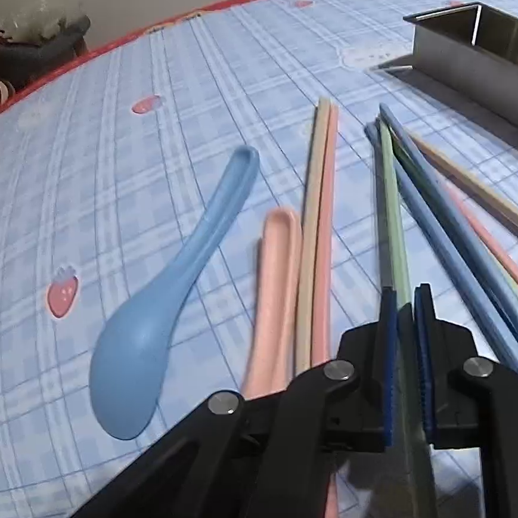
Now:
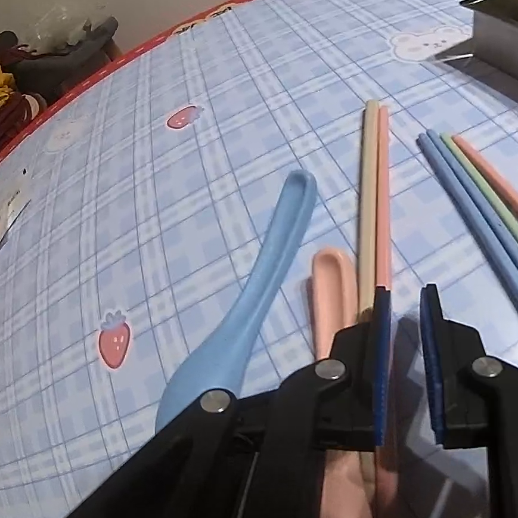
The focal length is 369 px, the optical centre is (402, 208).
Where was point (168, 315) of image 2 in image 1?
[115, 269]
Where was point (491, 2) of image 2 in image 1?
[434, 20]
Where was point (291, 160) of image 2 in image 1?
[240, 143]
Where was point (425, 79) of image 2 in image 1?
[366, 84]
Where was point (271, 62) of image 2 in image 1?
[231, 63]
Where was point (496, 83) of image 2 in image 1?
[431, 90]
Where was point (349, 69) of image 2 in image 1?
[299, 73]
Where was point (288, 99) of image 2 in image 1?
[243, 94]
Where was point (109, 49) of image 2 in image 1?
[79, 47]
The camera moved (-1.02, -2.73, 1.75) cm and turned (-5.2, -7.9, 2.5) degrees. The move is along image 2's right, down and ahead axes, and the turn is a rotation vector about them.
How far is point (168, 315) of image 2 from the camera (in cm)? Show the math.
In image 1: (115, 269)
Lens distortion: too large to triangulate
Depth by eye ≈ 13.8 cm
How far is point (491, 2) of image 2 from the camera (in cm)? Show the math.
In image 1: (434, 20)
Lens distortion: too large to triangulate
Depth by eye ≈ 21.8 cm
